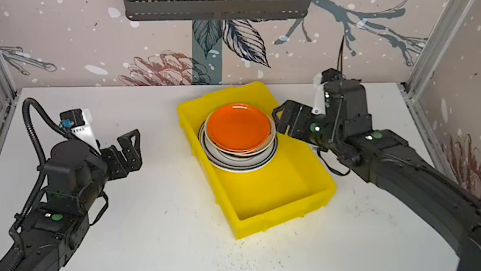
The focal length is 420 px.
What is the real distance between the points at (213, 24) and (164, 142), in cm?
34.7
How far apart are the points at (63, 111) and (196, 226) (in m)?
0.423
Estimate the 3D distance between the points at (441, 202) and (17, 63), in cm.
110.6
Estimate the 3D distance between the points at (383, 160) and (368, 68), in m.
0.718
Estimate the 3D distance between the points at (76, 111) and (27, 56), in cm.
57.6
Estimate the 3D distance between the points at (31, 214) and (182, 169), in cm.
47.6
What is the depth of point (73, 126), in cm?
72.3
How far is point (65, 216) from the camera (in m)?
0.632
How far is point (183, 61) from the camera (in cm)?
123.8
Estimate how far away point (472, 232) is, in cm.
47.7
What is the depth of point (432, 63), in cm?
120.3
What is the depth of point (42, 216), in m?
0.625
